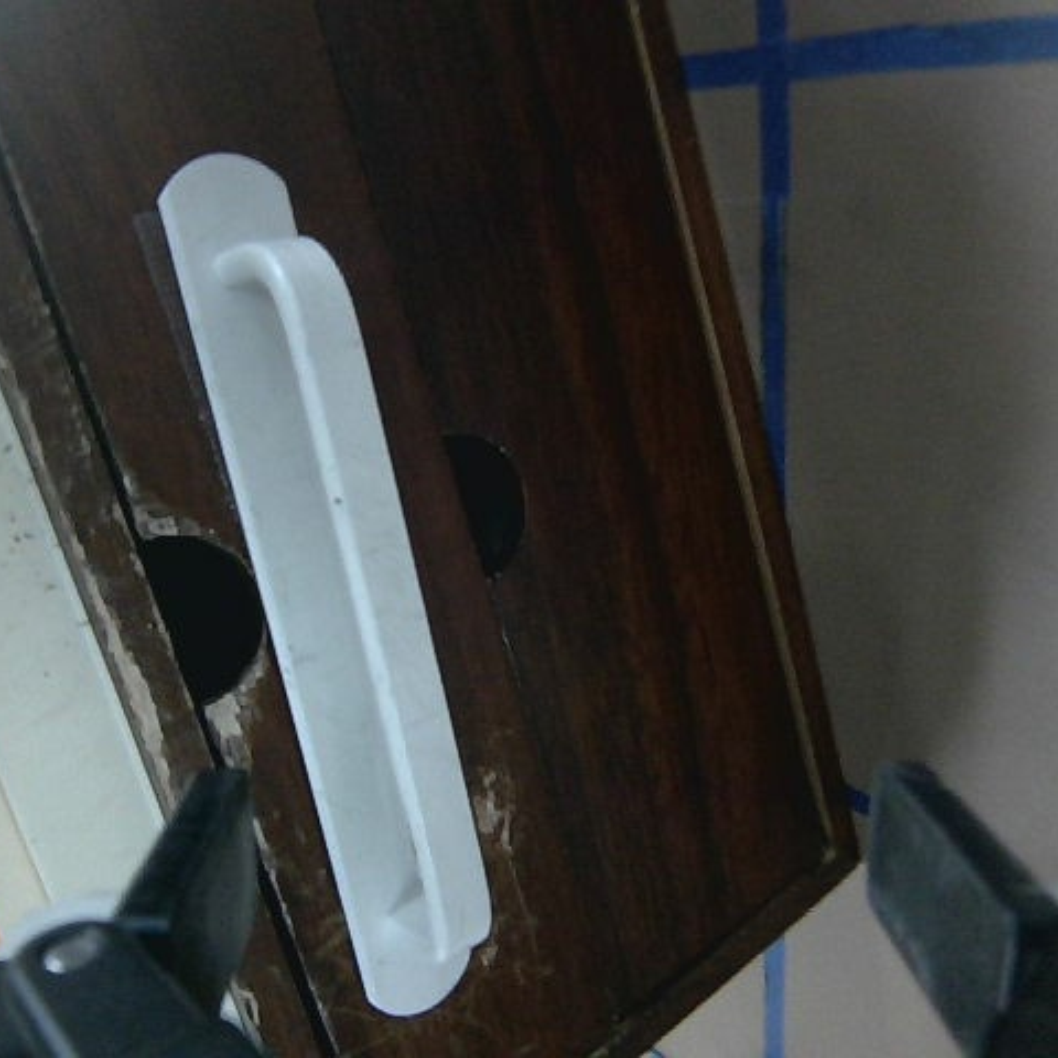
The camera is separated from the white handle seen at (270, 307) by 22.2 cm.
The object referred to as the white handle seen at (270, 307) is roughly 20.5 cm long.
